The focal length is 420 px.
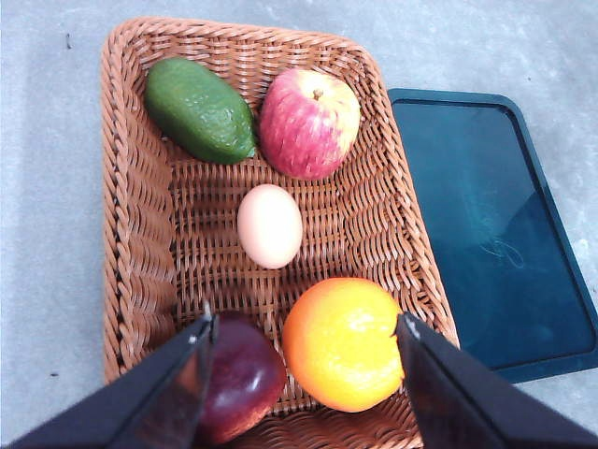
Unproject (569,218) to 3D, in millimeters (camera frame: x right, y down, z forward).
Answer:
(252, -5, 417)

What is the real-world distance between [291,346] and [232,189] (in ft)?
0.425

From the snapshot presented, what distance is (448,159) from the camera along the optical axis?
0.400m

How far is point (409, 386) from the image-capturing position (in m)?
0.114

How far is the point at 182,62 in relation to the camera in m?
0.281

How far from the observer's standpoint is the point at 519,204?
1.323 feet

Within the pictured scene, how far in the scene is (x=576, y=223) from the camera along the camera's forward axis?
16.43 inches

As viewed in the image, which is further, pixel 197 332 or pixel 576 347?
pixel 576 347

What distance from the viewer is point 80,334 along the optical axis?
0.871 feet

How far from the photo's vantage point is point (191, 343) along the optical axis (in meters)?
0.105

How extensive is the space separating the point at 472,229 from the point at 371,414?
191 mm

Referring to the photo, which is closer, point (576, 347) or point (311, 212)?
point (311, 212)

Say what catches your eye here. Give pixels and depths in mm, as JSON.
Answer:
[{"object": "apple", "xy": [308, 123], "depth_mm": 276}, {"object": "egg", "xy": [269, 225], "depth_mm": 273}, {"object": "orange fruit", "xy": [343, 343], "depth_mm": 237}, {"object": "avocado", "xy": [201, 111], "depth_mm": 277}, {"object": "dark red fruit", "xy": [245, 377], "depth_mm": 216}]

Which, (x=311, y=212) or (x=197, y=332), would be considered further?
(x=311, y=212)

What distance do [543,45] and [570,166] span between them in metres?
0.170

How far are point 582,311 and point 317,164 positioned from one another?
0.274 meters

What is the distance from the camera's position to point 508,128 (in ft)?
1.435

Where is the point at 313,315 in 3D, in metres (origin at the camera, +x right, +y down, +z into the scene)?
(0.001, 0.053, 0.244)
